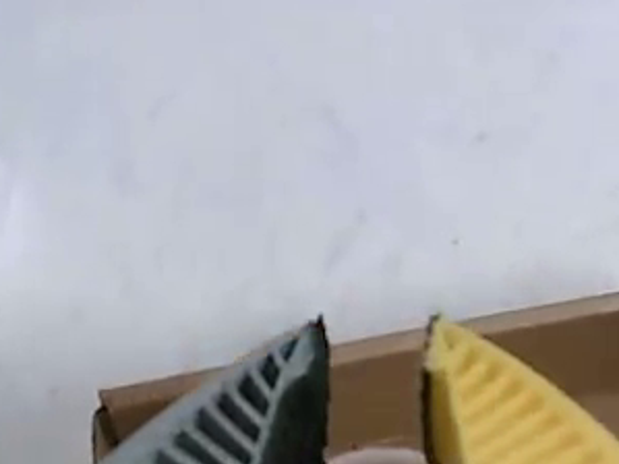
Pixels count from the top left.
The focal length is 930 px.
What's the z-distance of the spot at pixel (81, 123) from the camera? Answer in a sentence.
From the lens, the spot at pixel (81, 123) is about 0.301 metres away.

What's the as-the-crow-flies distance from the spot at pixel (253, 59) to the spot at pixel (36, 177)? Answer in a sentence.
Between the spot at pixel (253, 59) and the spot at pixel (36, 177), the distance is 0.079 metres.

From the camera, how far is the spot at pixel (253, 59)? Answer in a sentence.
Along the camera's viewing axis, the spot at pixel (253, 59) is 0.315 metres out.

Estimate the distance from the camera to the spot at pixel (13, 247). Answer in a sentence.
The spot at pixel (13, 247) has a depth from the camera of 0.276 metres.

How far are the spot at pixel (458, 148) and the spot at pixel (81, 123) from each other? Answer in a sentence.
In the real scene, the spot at pixel (458, 148) and the spot at pixel (81, 123) are separated by 0.119 metres, point to point.

